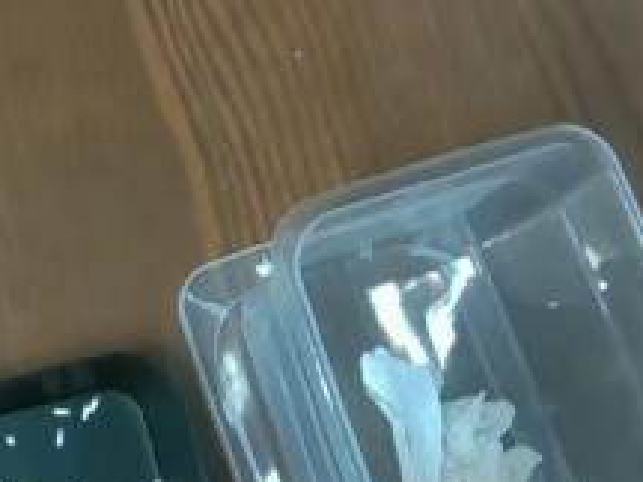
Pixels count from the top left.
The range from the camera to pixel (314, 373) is 12.5 inches.
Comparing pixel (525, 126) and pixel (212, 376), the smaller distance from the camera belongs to pixel (212, 376).
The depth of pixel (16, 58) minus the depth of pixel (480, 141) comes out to -2.9 inches.
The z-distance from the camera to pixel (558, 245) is 15.8 inches.
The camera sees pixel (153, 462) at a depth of 15.1 inches.
